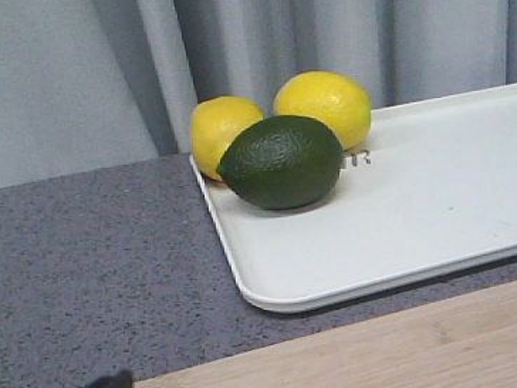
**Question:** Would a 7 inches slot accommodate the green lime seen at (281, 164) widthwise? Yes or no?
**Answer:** Yes

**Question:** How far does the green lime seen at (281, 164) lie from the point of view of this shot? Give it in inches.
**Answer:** 18.2 inches

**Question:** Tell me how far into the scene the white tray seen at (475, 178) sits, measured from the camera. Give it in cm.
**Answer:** 52.5 centimetres

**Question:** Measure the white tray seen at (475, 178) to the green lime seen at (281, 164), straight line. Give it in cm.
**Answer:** 15.3 centimetres

